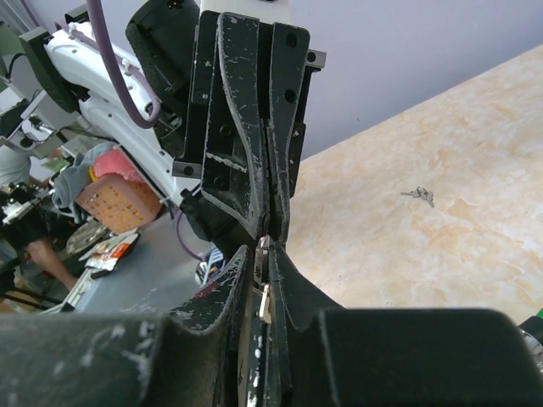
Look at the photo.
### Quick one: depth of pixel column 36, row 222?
About 101.1 inches.

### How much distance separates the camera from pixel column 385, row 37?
About 25.6 inches.

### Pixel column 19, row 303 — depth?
About 112.6 inches.

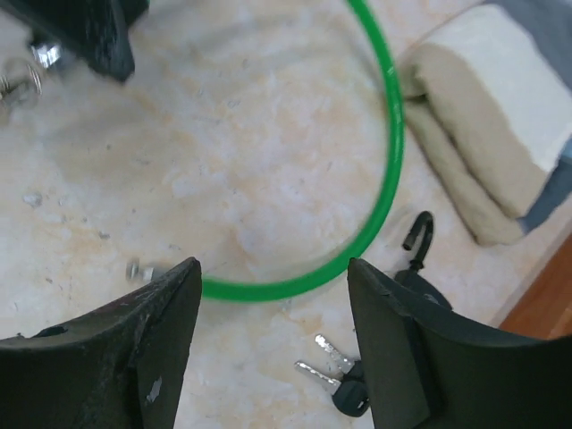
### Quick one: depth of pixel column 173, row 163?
About 9.4 inches.

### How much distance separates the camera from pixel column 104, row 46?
About 6.1 inches.

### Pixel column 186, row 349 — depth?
About 5.0 inches.

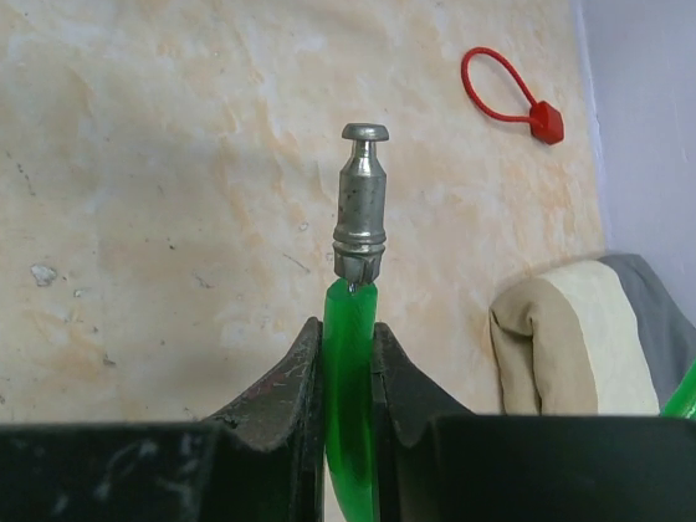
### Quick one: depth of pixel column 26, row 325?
About 7.5 inches.

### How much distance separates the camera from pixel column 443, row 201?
About 14.3 inches.

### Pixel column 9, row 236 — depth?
About 7.5 inches.

